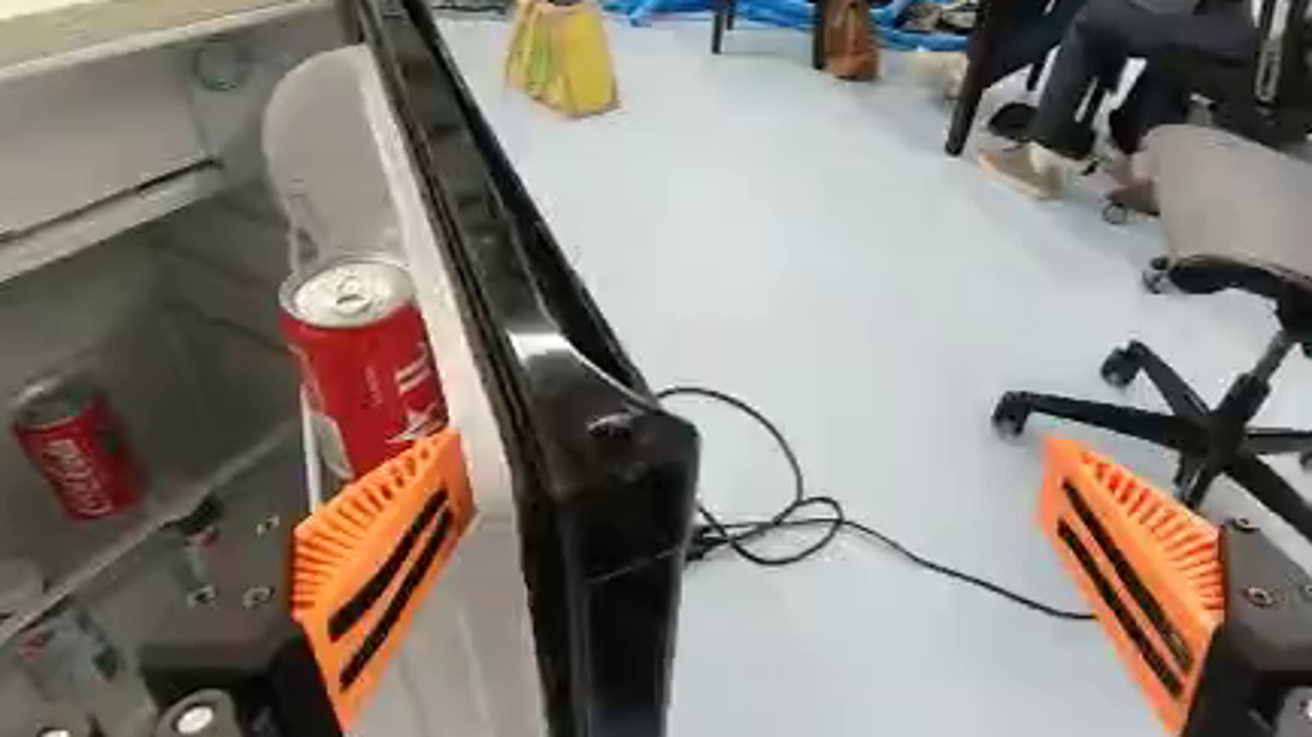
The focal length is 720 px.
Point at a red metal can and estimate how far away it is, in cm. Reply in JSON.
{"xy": [71, 438], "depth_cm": 51.2}
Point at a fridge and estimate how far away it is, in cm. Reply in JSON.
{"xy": [71, 116], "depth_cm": 42.6}
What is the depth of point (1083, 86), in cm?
211.1
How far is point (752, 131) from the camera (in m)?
2.407
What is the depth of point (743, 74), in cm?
287.1
